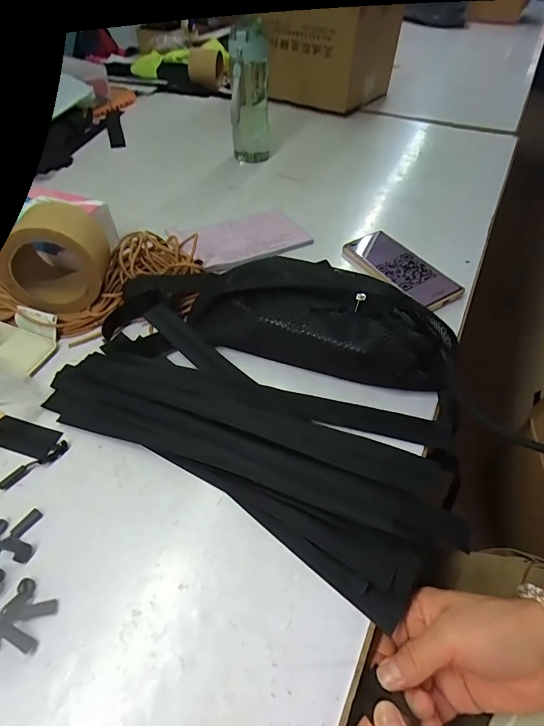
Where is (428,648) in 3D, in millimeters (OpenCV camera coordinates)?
(104, 190, 262)

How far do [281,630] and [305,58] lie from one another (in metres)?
0.98

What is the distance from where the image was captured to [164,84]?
41.17 inches

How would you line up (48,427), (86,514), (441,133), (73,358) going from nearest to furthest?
(86,514)
(48,427)
(73,358)
(441,133)

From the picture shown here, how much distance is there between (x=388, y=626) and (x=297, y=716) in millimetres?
82

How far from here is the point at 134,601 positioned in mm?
287

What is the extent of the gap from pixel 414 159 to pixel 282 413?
654 millimetres

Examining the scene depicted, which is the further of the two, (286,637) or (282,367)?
(282,367)

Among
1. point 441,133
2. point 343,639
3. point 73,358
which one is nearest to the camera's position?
point 343,639

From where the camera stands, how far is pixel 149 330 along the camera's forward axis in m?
0.46

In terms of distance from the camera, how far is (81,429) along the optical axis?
0.37m

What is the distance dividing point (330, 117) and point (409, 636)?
99.1cm

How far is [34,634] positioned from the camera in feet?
0.90

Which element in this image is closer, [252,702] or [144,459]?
[252,702]

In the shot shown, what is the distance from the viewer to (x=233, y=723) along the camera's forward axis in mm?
245

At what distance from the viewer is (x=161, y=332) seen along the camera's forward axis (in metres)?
0.44

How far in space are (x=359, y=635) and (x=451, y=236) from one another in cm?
102.8

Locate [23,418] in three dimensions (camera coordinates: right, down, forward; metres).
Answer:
(-0.244, 0.055, 0.385)

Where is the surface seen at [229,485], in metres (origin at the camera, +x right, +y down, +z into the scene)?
(-0.037, 0.105, 0.337)

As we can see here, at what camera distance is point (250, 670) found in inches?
10.34

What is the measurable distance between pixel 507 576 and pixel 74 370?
500mm

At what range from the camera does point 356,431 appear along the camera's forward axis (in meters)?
0.38

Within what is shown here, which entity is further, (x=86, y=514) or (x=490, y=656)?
(x=86, y=514)
